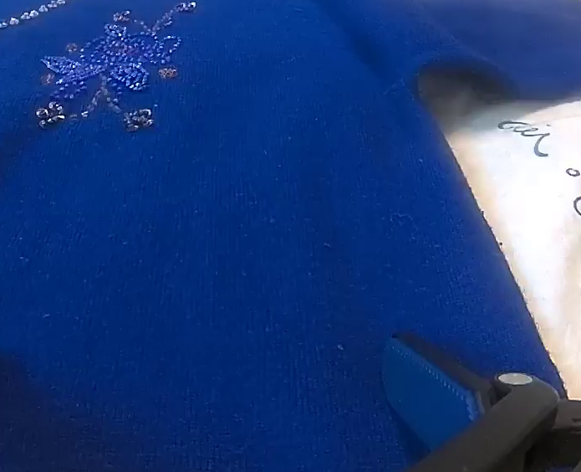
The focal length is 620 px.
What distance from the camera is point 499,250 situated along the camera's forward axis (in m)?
0.188

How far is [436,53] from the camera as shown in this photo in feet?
0.795

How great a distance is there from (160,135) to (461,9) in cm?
17.6

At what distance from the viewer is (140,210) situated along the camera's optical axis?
0.605 feet

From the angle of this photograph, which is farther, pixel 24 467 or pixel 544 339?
pixel 544 339

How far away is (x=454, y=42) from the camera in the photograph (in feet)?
0.817

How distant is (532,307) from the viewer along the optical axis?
17.6 cm

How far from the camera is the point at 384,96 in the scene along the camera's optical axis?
24.0 centimetres

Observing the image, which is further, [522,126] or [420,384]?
[522,126]

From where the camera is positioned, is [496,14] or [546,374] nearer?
[546,374]

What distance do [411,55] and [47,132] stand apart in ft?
0.479

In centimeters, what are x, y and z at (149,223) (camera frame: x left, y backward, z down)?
(4.2, -18.1, -0.4)

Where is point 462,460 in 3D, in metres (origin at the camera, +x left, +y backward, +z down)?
(-0.023, -0.074, 0.028)

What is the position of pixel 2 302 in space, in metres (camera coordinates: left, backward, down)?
(0.076, -0.152, 0.019)

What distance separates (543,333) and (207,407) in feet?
0.320

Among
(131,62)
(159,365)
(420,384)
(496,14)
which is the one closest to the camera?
(420,384)

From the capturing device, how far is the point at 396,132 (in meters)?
0.224

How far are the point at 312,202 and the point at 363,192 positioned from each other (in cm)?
1.8

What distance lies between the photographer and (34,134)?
0.206 m

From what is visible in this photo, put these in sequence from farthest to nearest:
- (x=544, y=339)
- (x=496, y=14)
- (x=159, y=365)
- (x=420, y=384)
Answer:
1. (x=496, y=14)
2. (x=544, y=339)
3. (x=159, y=365)
4. (x=420, y=384)

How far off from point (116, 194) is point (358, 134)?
0.088 metres

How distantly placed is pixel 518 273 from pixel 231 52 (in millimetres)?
152

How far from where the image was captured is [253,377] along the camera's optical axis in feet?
0.485
